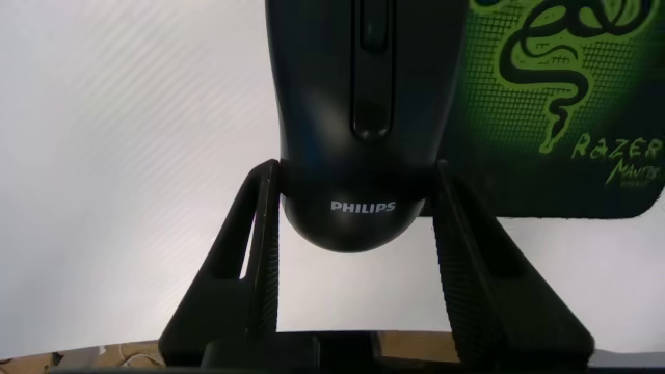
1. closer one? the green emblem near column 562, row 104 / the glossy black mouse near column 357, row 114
the glossy black mouse
